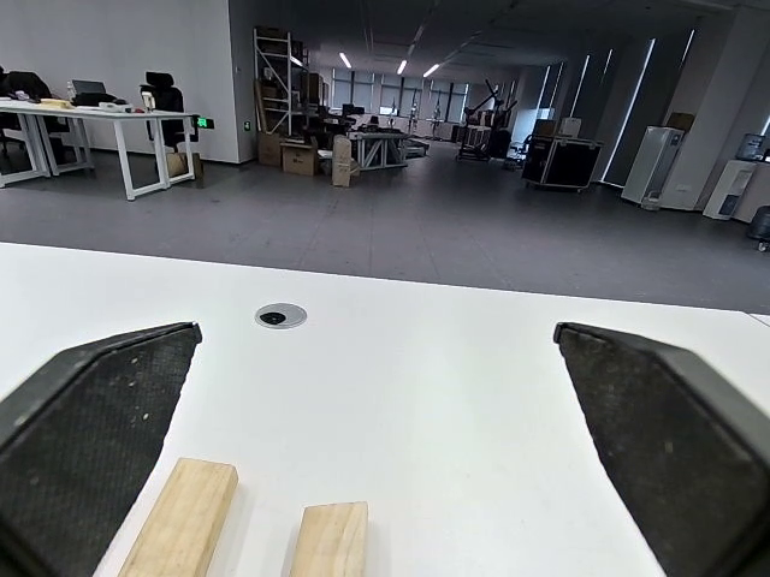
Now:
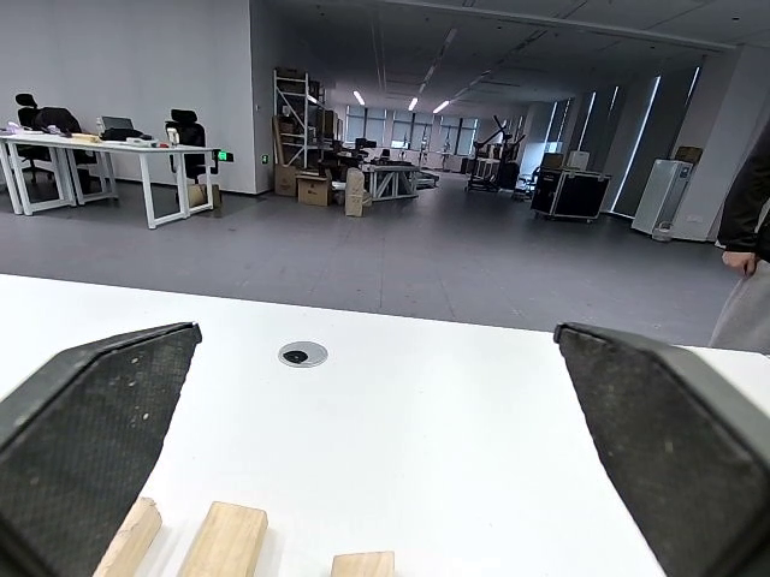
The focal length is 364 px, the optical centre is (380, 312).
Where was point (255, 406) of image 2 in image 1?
[229, 367]
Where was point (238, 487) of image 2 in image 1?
[209, 445]
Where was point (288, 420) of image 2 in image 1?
[263, 379]
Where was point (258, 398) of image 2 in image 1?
[232, 359]
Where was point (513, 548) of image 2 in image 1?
[490, 497]
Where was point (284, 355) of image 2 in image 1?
[261, 316]
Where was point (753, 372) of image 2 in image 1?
[736, 329]
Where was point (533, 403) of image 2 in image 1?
[516, 360]
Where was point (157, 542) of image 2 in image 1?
hidden
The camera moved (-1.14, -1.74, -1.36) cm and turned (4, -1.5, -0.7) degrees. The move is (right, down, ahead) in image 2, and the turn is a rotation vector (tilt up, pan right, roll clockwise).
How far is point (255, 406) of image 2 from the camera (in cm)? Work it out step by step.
Same point in image 1: (229, 367)
Lens distortion: small
Corrected for the turn = (229, 367) rotated by (-4, 1.5, 0.7) degrees = (237, 391)
Parallax in x = 237 − 255 = -18 px
Pixels from centre = 237 − 380 = -143 px
Depth = (focal length × move right − pixels from centre × move ahead) / parallax = (364 × (-1.14) − (-143) × (-1.36)) / (-18) = (-414.96 − 194.48) / (-18) = -609.44 / (-18) = 33.9 cm
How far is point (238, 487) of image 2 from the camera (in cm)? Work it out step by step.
Same point in image 1: (209, 445)
Lens distortion: small
Corrected for the turn = (209, 445) rotated by (-4, 1.5, 0.7) degrees = (214, 471)
Parallax in x = 214 − 238 = -24 px
Pixels from centre = 214 − 380 = -166 px
Depth = (focal length × move right − pixels from centre × move ahead) / parallax = (364 × (-1.14) − (-166) × (-1.36)) / (-24) = (-414.96 − 225.76) / (-24) = -640.72 / (-24) = 26.7 cm
